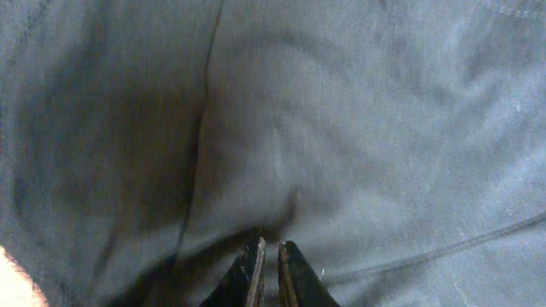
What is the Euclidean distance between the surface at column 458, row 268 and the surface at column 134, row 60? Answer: 17.7cm.
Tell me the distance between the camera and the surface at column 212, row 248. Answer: 11.2cm.
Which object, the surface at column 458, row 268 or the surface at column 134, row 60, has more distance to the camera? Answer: The surface at column 458, row 268.
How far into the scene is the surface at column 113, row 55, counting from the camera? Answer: 9.9cm.
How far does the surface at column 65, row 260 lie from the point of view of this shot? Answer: 10.7cm.
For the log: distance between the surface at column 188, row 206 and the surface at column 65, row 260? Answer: 5.2cm.
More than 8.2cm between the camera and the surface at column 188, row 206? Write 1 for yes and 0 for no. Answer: 1
